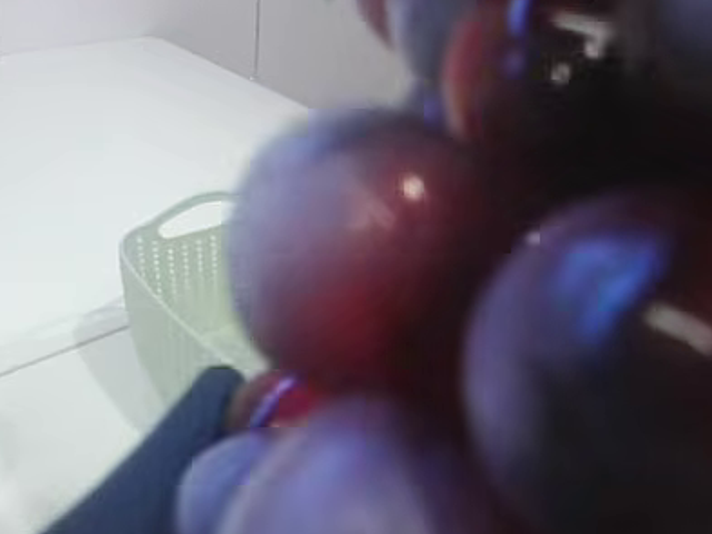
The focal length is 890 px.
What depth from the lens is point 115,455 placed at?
51.5 centimetres

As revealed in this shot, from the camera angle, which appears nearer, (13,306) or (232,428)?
(232,428)

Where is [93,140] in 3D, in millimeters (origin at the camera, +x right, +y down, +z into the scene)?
(-259, -126, 878)

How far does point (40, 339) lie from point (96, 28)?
0.65 meters

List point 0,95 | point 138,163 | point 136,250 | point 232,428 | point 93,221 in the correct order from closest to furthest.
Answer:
point 232,428, point 136,250, point 93,221, point 138,163, point 0,95

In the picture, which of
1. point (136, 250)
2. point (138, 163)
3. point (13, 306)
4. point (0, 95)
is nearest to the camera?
point (136, 250)

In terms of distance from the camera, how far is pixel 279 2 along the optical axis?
131.1 cm

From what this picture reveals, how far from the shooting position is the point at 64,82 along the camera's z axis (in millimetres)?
1010

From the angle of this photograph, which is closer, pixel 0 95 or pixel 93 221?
pixel 93 221

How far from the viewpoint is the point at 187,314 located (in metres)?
0.59

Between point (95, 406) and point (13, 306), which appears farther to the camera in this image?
point (13, 306)

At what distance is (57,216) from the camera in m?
0.74

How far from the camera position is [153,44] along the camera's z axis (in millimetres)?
1152

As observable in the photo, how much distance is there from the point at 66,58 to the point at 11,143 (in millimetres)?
257

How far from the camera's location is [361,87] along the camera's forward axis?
151.3 centimetres

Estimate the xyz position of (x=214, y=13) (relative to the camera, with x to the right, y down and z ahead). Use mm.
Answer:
(-200, -359, 1242)

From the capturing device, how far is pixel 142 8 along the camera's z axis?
116.0 cm

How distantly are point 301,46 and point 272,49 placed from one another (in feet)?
0.19

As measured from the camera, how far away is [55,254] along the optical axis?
69.4cm

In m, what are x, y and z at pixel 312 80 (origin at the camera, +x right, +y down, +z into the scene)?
(-0.071, -0.303, 1.427)

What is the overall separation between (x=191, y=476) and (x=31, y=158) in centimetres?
80.9

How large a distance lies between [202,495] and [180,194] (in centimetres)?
73.1

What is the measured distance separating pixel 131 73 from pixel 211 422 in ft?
3.32
